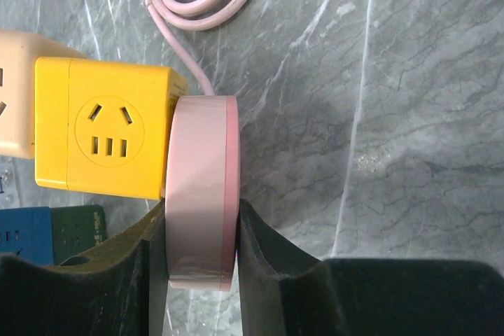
Which direction, right or left, would the yellow cube @ (x=99, y=137) need to go to end up on the other side of the pale pink disc as seen by the camera?
=> right
On a mirror-reversed display of this view, which side of the yellow cube @ (x=99, y=137) would the pale pink disc show up on, left or right?
=> left
